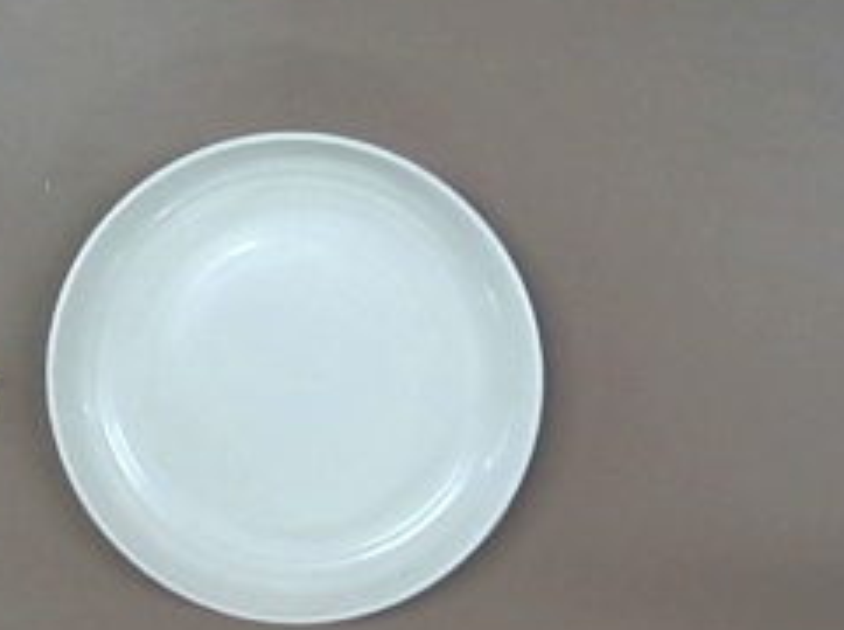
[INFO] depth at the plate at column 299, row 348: 56cm
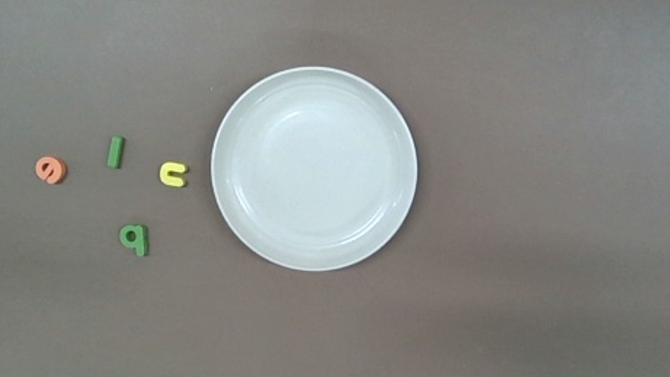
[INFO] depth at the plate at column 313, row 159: 56cm
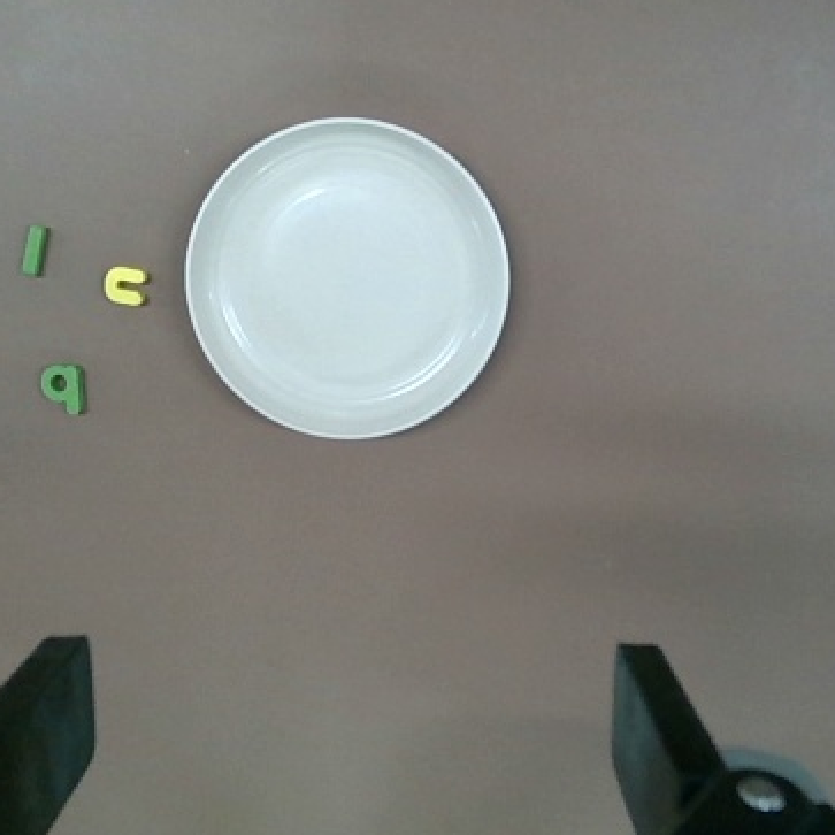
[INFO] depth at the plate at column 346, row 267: 56cm
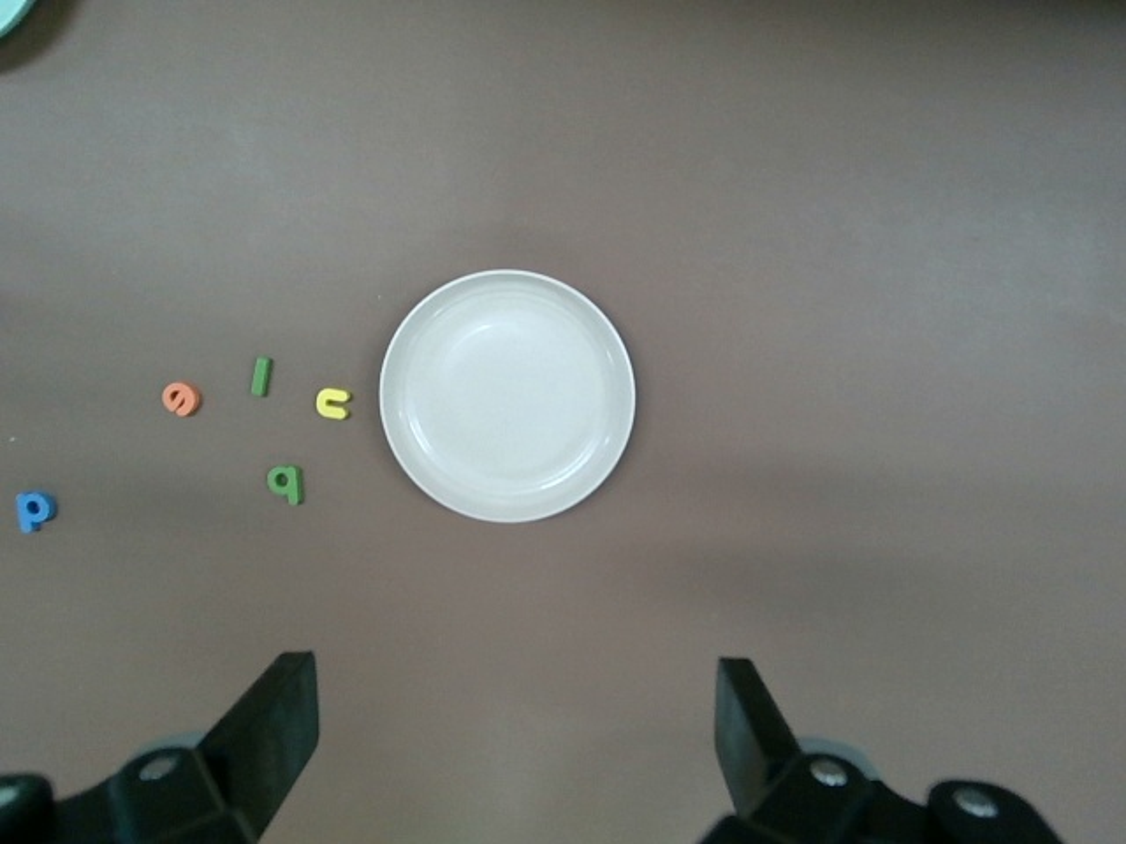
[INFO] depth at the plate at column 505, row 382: 55cm
